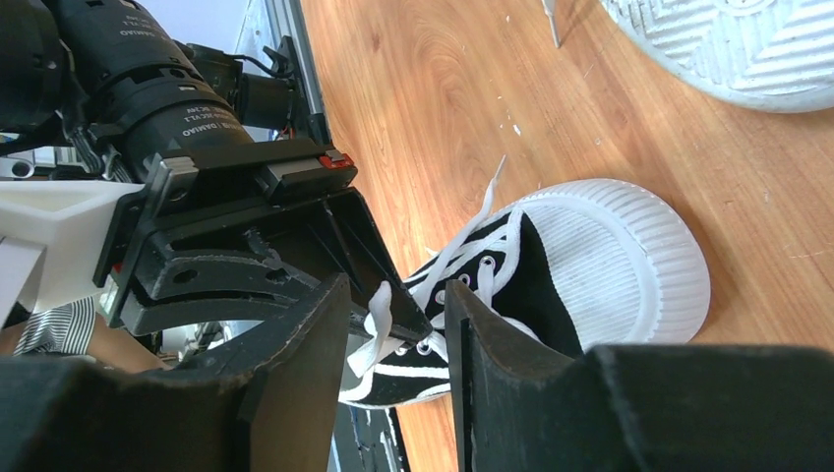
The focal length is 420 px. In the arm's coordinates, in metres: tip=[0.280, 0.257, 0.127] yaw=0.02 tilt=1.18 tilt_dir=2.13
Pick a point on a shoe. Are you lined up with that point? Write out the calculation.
Shoe: pixel (745, 48)
Going straight down, the gripper lands at: (528, 275)
Gap right in the image ≈ 0.085 m
Gap up in the image ≈ 0.076 m
Image right, in the arm's axes = (cos(yaw), sin(yaw)) = (cos(0.02), sin(0.02)) = (1.000, 0.020)
Image up, in the arm's axes = (-sin(yaw), cos(yaw)) = (-0.020, 1.000)
Move = gap right × image right + gap up × image up = 0.085 × (1.000, 0.020) + 0.076 × (-0.020, 1.000) = (0.083, 0.078) m
Goal = tip + move = (0.280, 0.257) + (0.083, 0.078) = (0.363, 0.335) m
Distance to move = √(0.083² + 0.078²) = 0.114 m
Lined up (within 0.02 m)? 0.114 ≥ 0.02, so no
